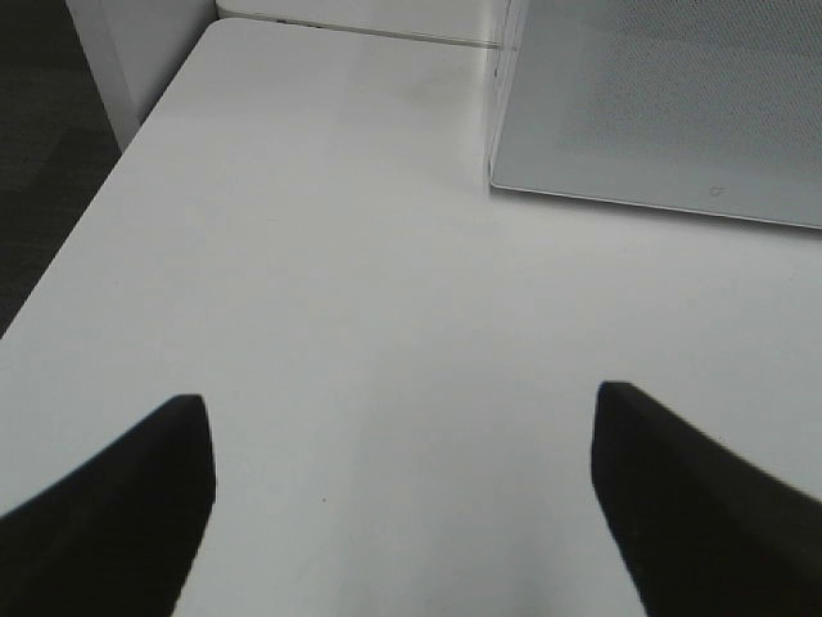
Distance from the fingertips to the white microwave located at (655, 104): 39.9 centimetres.
